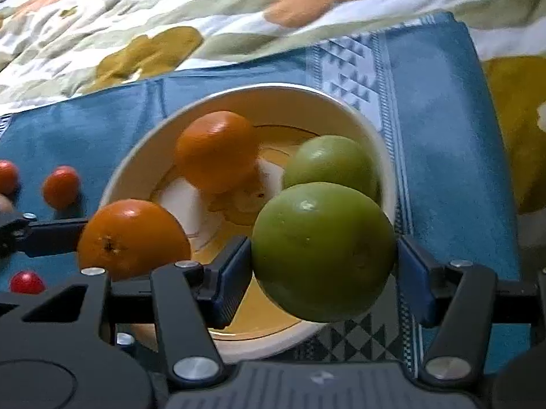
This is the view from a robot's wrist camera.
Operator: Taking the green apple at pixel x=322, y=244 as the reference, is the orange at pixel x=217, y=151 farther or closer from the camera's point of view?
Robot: farther
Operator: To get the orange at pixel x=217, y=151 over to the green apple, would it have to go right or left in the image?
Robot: right
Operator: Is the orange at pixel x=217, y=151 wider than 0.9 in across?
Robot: yes
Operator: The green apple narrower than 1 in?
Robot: no
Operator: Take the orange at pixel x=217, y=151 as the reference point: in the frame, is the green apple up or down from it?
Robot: down
